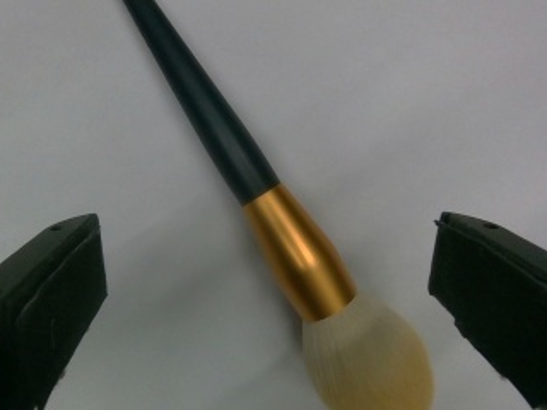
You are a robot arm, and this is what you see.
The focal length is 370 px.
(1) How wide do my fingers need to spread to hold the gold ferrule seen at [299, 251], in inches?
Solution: The gold ferrule seen at [299, 251]: about 0.9 inches.
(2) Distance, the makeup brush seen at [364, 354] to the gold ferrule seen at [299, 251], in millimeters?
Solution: approx 38 millimeters
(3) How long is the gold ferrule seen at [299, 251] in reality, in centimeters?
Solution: Maybe 4.7 centimeters.
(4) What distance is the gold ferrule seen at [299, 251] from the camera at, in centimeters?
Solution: Roughly 12.7 centimeters.
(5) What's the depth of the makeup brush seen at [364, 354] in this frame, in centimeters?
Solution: Maybe 11.9 centimeters.
